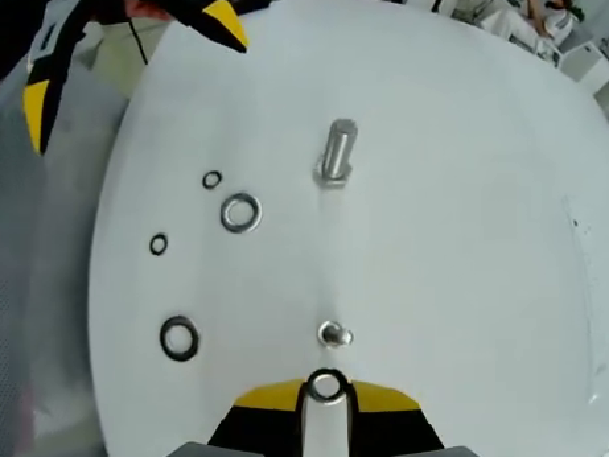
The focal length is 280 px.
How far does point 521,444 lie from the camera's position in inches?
6.29

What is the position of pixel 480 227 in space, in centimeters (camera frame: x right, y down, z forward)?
(17.3, -0.5, 24.0)

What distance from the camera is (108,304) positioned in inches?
7.74

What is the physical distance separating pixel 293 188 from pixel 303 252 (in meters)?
0.058

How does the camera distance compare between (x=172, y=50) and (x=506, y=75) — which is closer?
(x=172, y=50)

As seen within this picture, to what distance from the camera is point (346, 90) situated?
0.953 feet

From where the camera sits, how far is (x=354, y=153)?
0.846 feet

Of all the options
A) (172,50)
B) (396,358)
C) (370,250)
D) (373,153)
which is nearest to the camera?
(396,358)

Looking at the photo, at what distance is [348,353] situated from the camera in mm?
195

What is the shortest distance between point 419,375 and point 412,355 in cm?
1.9

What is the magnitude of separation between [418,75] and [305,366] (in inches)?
14.42

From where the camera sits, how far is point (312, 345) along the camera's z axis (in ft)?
0.643

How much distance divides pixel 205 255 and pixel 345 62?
283 mm

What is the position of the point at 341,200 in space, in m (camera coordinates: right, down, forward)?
(0.032, -0.025, 0.239)

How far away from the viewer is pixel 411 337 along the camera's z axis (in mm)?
201

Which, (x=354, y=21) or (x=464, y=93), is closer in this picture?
(x=464, y=93)

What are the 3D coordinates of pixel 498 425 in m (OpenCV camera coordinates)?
(0.188, 0.185, 0.171)

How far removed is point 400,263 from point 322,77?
22.8 centimetres

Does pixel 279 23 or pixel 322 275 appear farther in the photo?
pixel 279 23

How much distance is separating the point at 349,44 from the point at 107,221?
36.7 centimetres

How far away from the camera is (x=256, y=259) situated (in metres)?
0.217

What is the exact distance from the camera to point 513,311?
0.696 ft

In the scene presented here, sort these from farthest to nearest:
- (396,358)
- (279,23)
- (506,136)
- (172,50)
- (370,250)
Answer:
(279,23) → (172,50) → (506,136) → (370,250) → (396,358)
